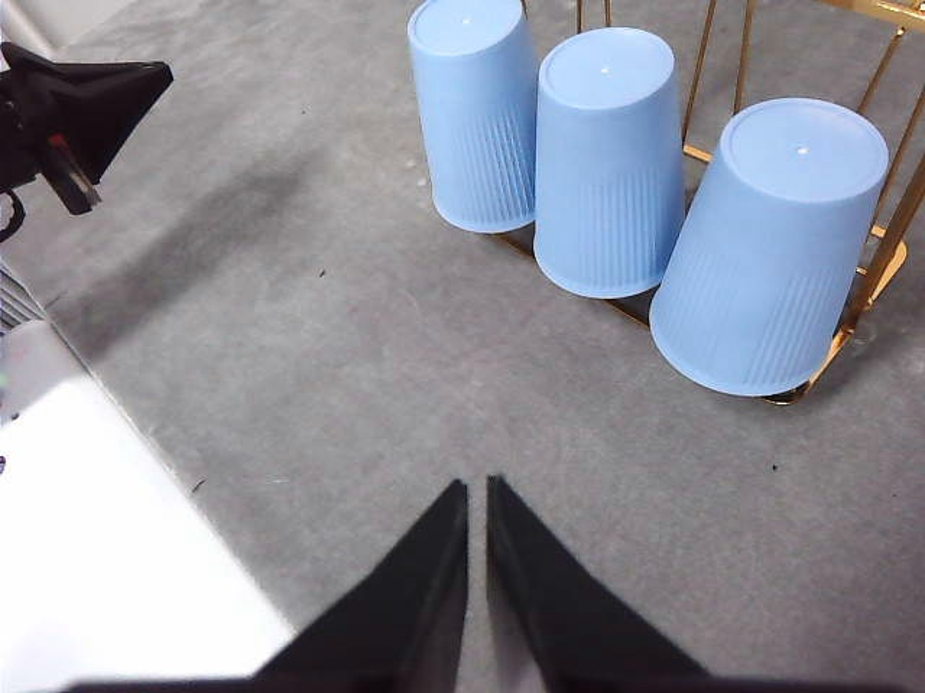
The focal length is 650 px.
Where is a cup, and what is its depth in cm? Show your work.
Position in the image: (753, 292)
Edge pixels: (718, 389), (819, 102)
Apparent size = √((819 − 718)² + (389 − 102)²) = 304 px
True size ≈ 12.3 cm
Depth = focal length × true size ÷ apparent size = 650 × 12.3 ÷ 304 = 26.3 cm
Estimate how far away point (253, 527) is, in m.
0.360
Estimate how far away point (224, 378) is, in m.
0.418
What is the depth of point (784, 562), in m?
0.296
